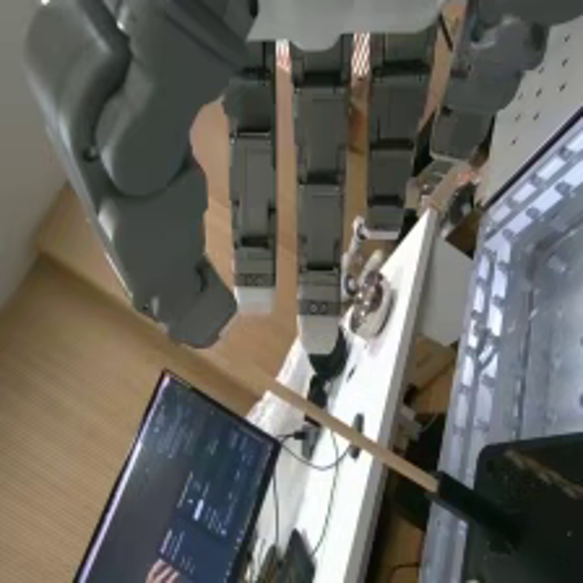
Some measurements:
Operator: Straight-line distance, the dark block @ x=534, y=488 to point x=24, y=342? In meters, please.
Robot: about 3.116 m
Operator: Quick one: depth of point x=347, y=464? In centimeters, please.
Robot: about 63.3 cm
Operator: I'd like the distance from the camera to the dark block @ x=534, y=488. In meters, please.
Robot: about 0.170 m
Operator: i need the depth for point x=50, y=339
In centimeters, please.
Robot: about 255.2 cm
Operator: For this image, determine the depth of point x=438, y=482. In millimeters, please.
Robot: about 176 mm
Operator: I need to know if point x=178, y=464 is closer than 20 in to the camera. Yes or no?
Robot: no
